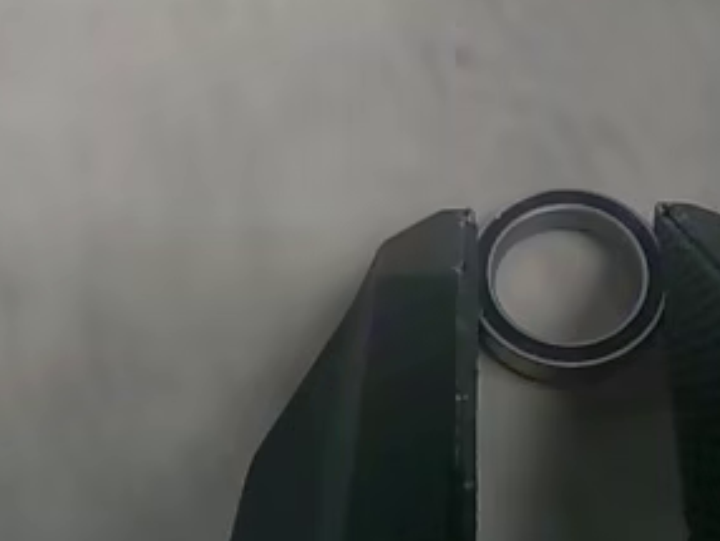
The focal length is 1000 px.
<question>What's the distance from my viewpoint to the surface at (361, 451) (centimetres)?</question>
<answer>Maybe 6.7 centimetres.</answer>
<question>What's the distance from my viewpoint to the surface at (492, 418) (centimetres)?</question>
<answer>Maybe 8.8 centimetres.</answer>
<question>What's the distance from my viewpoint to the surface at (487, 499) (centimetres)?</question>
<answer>Maybe 8.4 centimetres.</answer>
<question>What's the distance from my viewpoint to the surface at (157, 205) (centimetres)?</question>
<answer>Maybe 9.9 centimetres.</answer>
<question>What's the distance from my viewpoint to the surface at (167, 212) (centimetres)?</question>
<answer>Maybe 9.8 centimetres.</answer>
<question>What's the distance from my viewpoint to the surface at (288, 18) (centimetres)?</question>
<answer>Maybe 10.9 centimetres.</answer>
